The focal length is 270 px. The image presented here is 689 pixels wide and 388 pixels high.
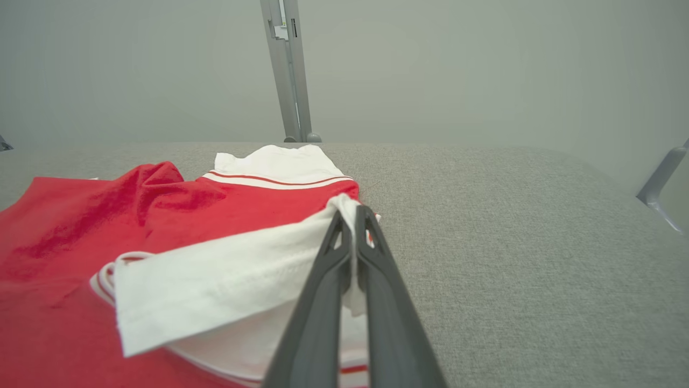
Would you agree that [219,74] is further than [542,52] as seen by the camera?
Yes

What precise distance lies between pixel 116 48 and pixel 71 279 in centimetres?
66.8

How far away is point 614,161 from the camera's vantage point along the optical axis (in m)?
0.67

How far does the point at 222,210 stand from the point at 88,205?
11.7 cm

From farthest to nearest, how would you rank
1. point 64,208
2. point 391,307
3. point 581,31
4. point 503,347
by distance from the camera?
point 581,31 > point 64,208 > point 503,347 > point 391,307

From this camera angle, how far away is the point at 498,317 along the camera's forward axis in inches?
6.80

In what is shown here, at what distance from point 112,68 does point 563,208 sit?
93.5 cm

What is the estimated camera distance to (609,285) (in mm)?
191

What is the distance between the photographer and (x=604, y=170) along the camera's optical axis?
68.2 centimetres

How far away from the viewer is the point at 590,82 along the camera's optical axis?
1.850ft

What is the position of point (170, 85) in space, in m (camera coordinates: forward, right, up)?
(0.647, -0.433, 0.265)

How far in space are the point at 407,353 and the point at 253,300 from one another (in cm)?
6.8

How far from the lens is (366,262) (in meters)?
0.08

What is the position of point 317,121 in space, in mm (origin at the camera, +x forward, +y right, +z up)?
(695, -69, 186)

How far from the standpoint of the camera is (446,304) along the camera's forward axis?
18.0 centimetres

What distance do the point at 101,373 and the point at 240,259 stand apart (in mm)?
120

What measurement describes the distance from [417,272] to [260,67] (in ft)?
1.95

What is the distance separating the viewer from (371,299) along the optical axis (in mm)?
67

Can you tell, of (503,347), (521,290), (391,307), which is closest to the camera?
(391,307)

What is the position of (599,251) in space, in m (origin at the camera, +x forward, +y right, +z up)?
(0.217, 0.217, -0.050)

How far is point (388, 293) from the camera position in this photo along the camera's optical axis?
0.07 m

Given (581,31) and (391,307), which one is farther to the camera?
(581,31)

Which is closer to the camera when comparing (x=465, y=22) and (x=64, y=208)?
(x=64, y=208)
